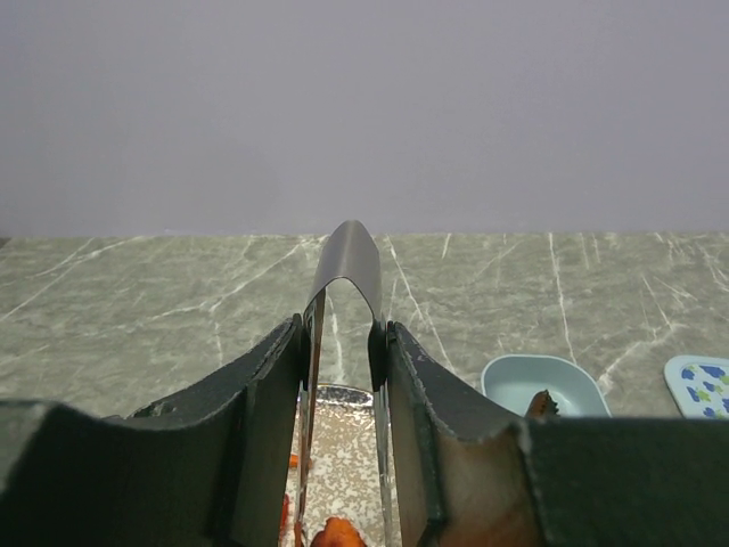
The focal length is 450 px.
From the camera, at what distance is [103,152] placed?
0.57 m

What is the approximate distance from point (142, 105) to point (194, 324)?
27.6 centimetres

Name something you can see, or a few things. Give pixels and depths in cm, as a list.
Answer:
- plate [342, 439]: 37.7 cm

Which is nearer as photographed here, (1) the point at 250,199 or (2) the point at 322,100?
(2) the point at 322,100

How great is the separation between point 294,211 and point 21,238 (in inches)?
15.37

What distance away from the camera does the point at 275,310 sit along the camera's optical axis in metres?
0.52

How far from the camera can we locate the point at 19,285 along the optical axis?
546 millimetres

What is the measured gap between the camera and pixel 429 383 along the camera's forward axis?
0.09 meters

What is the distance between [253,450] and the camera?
8.3cm

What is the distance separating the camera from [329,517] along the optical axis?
0.33m

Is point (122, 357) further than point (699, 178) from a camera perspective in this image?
No

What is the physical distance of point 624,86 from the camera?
1.743ft

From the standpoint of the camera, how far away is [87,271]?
1.863 ft

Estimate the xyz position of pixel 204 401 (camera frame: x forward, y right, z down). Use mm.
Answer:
(79, -28, 22)

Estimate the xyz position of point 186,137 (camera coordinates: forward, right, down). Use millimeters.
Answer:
(562, -224, -176)

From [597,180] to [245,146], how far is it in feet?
1.56

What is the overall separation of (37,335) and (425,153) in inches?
19.70

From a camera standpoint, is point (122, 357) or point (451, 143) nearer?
point (122, 357)
